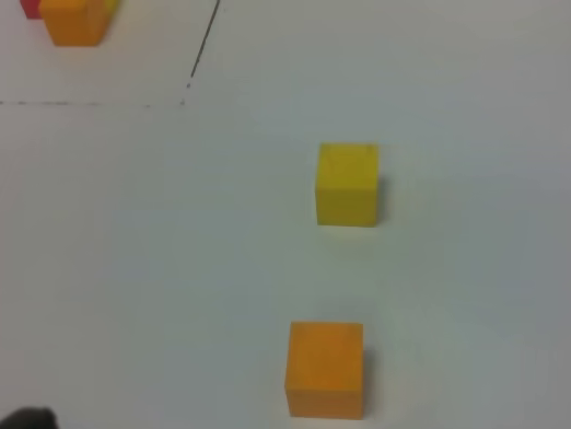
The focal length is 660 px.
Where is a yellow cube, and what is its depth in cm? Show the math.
Pixel: (349, 183)
Edge pixels: (346, 225), (347, 143)
Apparent size = √((347 − 346)² + (225 − 143)²) = 82 px
Real size ≈ 5.5 cm
Distance from the camera = focal length × real size / apparent size = 660 × 5.5 / 82 = 44.3 cm
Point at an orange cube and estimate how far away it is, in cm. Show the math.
Pixel: (326, 368)
Edge pixels: (324, 322), (324, 417)
Apparent size = 417 − 322 = 95 px
Real size ≈ 5.2 cm
Distance from the camera = focal length × real size / apparent size = 660 × 5.2 / 95 = 36.1 cm
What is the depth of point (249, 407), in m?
0.376
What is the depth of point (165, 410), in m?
0.379
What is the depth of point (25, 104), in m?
0.553
